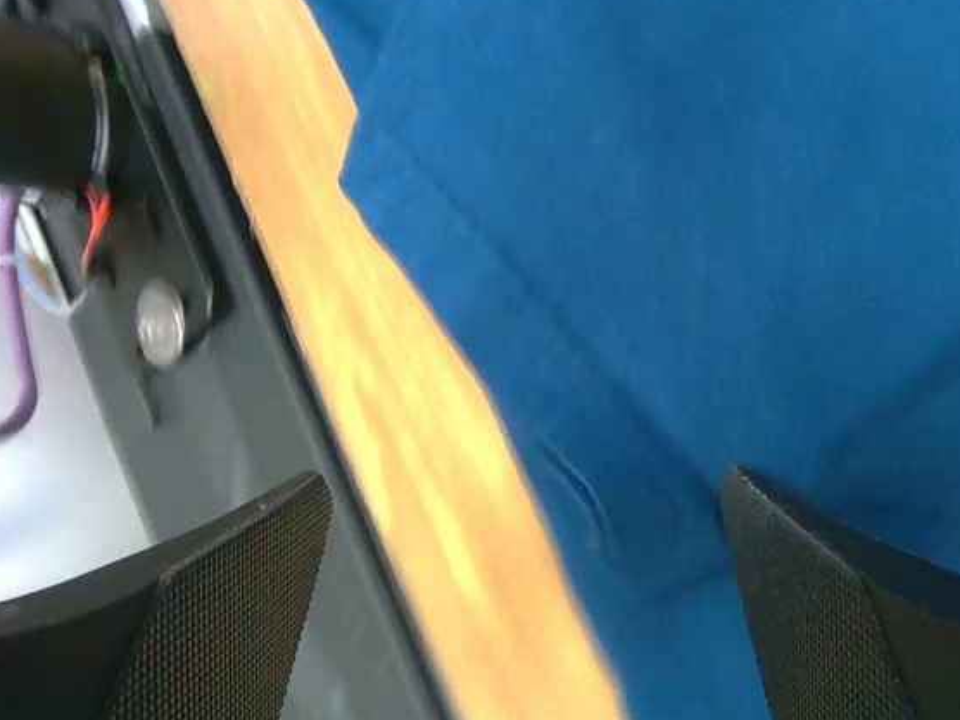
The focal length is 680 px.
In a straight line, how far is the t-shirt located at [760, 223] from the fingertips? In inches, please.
3.0
